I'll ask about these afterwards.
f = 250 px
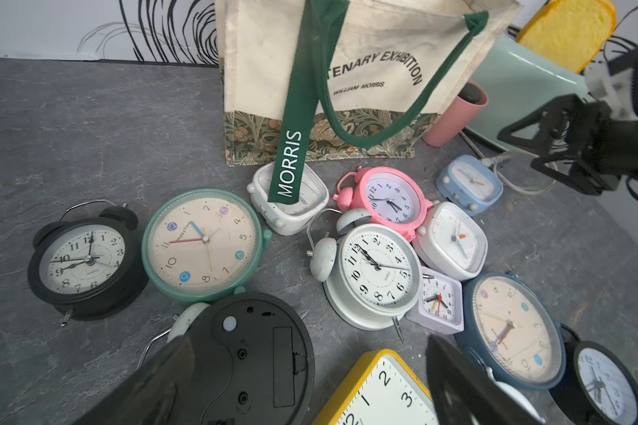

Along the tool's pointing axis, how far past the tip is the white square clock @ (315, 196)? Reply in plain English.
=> Close to 25.2 cm.
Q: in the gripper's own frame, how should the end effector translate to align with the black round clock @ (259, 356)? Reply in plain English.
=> Slide 4.4 cm to the left and 12.6 cm down.
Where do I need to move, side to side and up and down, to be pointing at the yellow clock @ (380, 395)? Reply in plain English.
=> Slide 7.0 cm to the right and 18.2 cm down.
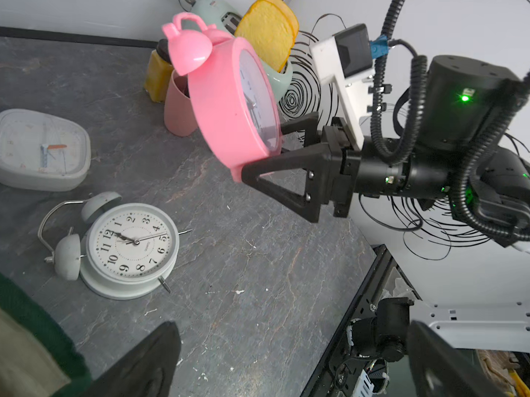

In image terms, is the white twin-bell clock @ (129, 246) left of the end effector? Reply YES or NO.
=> YES
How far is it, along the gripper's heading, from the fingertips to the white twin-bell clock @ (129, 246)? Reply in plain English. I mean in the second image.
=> 19.2 cm along the approach axis.
